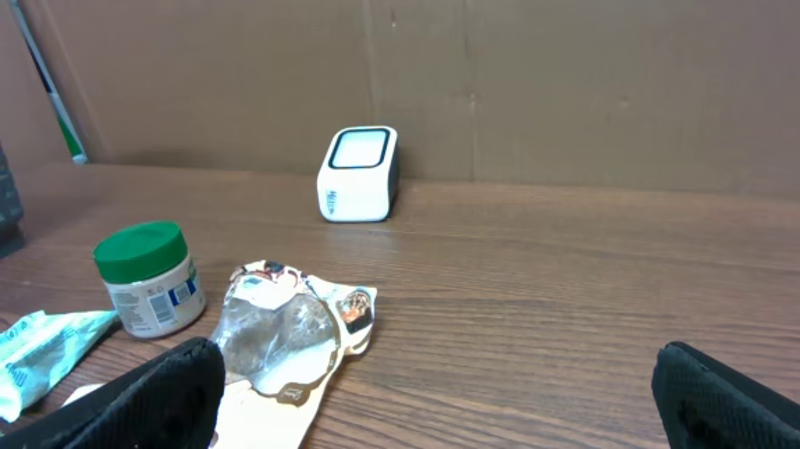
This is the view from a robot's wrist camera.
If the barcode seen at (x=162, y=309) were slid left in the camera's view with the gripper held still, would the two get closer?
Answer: no
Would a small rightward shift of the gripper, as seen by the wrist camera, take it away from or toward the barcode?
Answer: away from
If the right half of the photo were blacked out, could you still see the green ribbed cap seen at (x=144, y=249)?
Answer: yes
